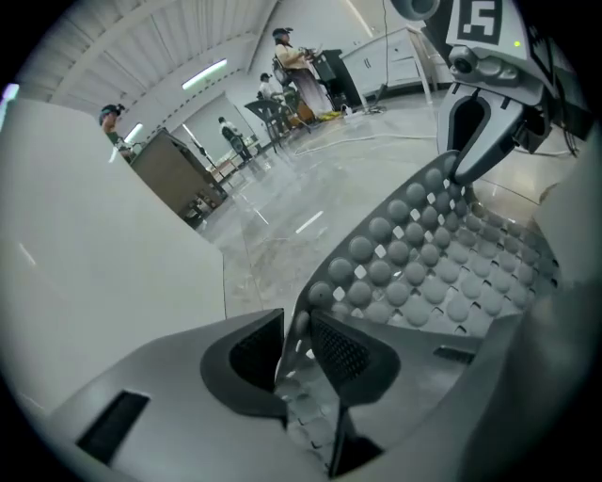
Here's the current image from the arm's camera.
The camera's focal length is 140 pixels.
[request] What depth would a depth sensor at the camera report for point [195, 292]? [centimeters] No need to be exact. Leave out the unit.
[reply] 21
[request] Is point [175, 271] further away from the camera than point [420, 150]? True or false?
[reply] False.
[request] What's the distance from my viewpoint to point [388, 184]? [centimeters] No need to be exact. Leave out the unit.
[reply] 24
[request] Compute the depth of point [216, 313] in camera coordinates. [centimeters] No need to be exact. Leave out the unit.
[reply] 21
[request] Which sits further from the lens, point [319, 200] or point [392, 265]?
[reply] point [319, 200]
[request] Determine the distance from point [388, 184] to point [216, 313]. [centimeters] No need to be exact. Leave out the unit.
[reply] 39
